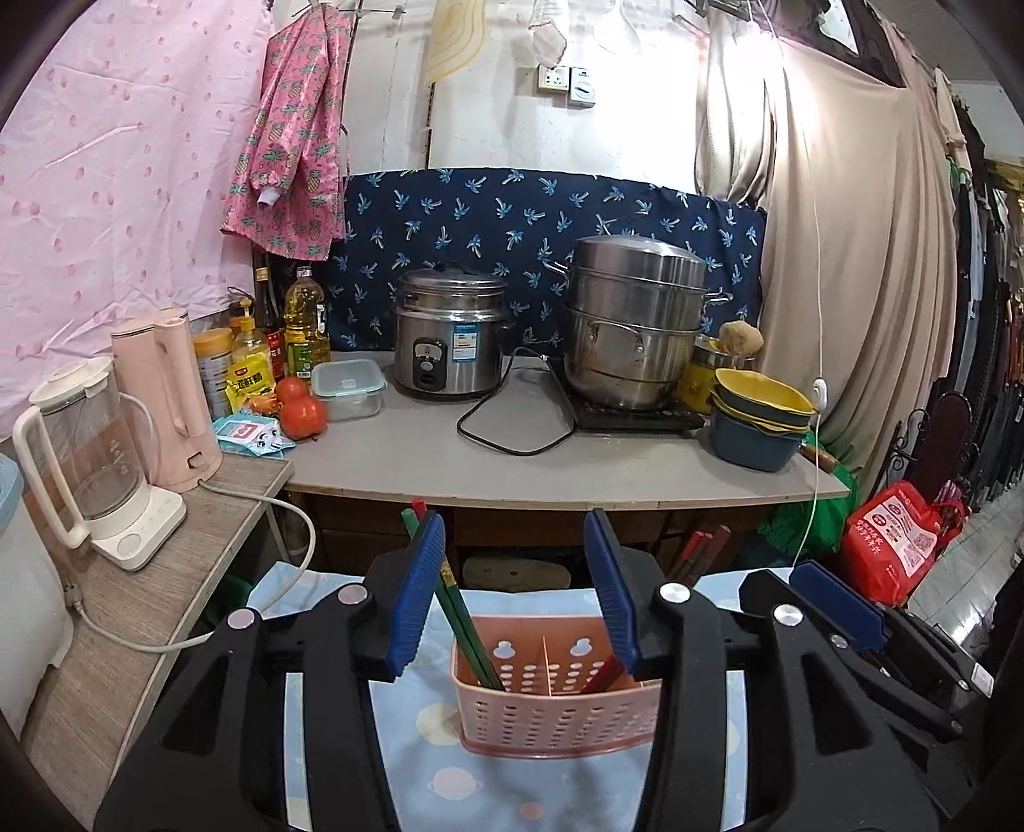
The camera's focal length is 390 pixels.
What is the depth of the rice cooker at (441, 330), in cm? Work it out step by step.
Actual span ≈ 22.5 cm
Edge pixels: (396, 330), (504, 331)
Span in the image = √((504 - 396)² + (331 - 330)²) = 108 px
Depth = focal length · actual span / span in the image = 390 · 22.5 / 108 = 81.2 cm
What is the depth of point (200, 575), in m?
0.305
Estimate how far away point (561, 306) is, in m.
1.061
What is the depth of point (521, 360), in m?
1.135
